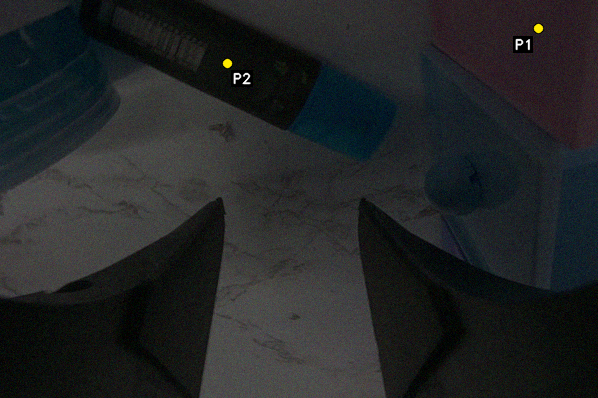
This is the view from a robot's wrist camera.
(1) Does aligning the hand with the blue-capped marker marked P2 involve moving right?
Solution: No.
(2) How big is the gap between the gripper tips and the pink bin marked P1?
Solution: 0.100 m.
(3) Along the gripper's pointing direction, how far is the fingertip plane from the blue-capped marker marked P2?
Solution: 0.022 m.
